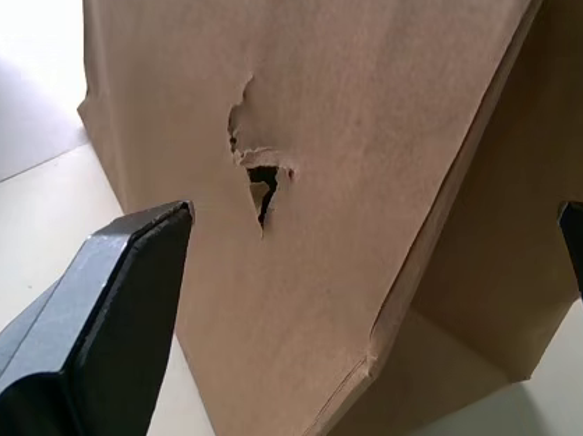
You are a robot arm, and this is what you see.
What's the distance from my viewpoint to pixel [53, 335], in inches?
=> 2.6in
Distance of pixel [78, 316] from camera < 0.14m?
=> yes
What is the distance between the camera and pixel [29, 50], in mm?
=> 306mm
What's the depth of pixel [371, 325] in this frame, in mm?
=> 97mm
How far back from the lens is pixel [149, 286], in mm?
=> 81mm
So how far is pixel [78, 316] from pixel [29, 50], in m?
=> 0.286m
